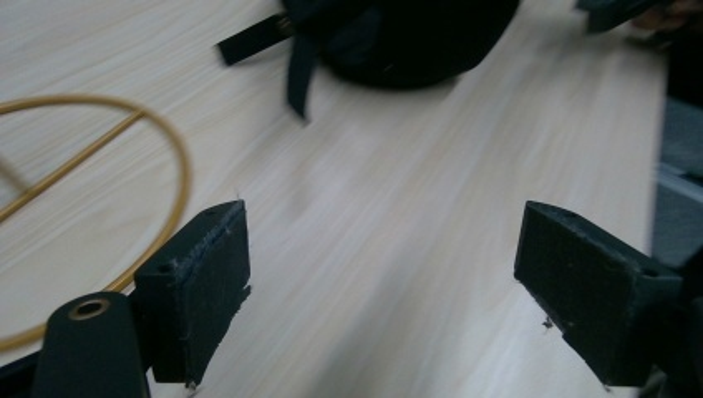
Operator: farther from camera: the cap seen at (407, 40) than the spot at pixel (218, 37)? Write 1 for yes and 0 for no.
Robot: 0
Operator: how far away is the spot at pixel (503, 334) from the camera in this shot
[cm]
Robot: 16.4
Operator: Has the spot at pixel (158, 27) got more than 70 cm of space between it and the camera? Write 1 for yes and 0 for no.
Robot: 0
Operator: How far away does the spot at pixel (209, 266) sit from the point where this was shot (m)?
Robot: 0.074
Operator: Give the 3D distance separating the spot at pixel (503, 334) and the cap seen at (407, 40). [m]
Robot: 0.185
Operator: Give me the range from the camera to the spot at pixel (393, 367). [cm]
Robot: 15.1
